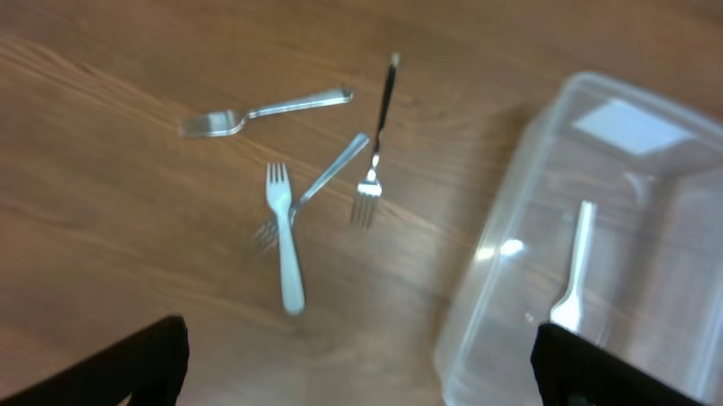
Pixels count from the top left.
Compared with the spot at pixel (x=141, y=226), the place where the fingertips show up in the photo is lower.
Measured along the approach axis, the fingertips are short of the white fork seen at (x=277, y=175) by 30.5 centimetres.
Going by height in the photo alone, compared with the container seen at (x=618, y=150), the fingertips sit lower.
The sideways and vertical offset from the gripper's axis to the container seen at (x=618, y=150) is 28.1 centimetres right and 5.1 centimetres down.
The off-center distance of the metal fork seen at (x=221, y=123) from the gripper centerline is 15.8 centimetres left.
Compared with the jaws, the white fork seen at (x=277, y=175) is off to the left.
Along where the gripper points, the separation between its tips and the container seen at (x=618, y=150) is 31.6 centimetres.
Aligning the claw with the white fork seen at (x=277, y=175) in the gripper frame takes 9.4 centimetres left and 7.7 centimetres down.
